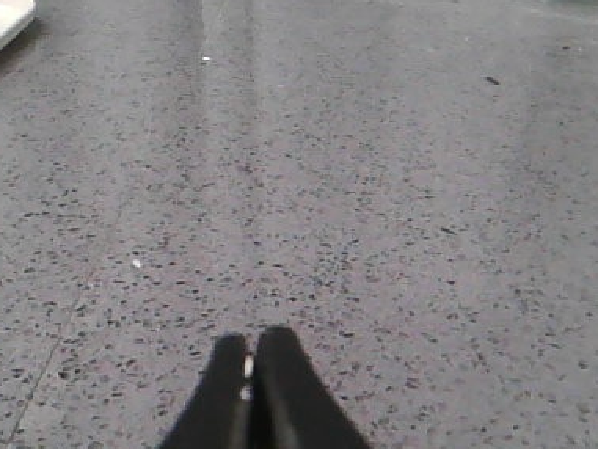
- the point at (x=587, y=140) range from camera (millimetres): 380
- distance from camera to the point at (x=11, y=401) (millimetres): 200
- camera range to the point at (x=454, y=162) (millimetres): 345
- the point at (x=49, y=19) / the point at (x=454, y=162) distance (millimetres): 260
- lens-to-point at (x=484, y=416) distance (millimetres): 216
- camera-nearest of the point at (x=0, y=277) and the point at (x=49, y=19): point at (x=0, y=277)
